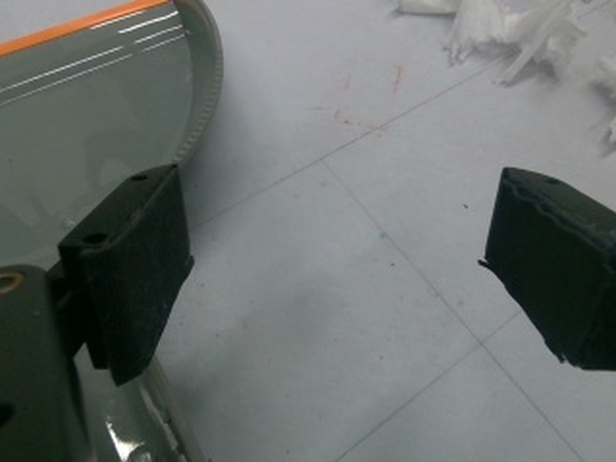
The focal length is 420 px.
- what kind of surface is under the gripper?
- pale grey surface with thin straight lines
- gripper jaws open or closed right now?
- open
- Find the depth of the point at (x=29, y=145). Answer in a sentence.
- I'd estimate 17.6 cm.
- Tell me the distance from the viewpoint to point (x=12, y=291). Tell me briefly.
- Maybe 6.9 cm.
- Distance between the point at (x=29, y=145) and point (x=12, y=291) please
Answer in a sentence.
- I get 13.4 cm.
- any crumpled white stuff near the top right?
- yes
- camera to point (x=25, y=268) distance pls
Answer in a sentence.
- The depth is 7.5 cm.
